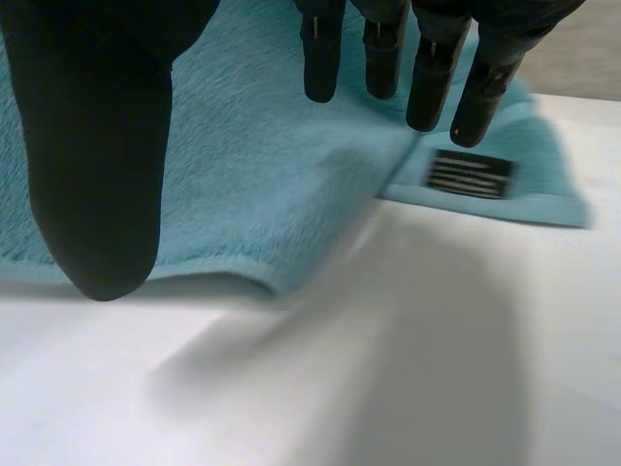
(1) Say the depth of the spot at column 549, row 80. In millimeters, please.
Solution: 530 millimeters
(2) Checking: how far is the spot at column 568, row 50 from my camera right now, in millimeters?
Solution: 505 millimeters
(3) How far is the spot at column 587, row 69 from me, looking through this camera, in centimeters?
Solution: 50.2 centimeters
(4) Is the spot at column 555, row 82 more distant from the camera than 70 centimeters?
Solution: no
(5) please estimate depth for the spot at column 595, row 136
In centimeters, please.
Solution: 40.7 centimeters
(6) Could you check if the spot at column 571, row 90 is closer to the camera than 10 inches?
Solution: no
